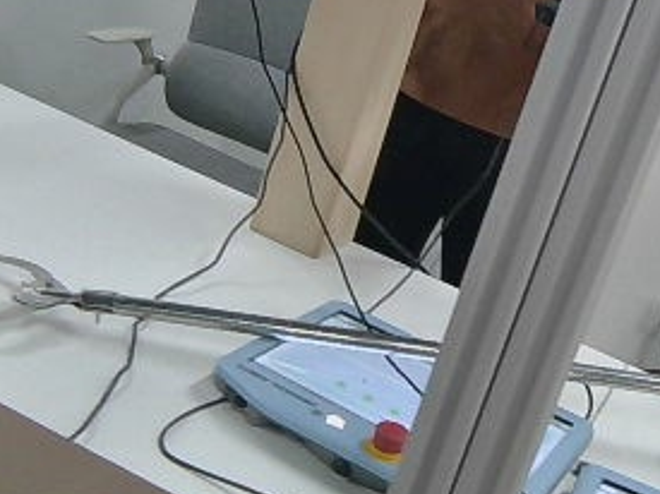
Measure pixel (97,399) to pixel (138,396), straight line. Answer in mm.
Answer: Best guess: 34 millimeters.
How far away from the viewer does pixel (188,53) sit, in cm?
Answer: It's roughly 249.7 centimeters from the lens.
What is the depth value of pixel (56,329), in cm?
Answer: Approximately 102.7 centimeters.
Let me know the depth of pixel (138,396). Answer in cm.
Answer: Estimated at 95.8 centimeters.
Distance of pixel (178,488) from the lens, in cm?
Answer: Somewhere near 86.3 centimeters.
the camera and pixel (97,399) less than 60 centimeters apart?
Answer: no
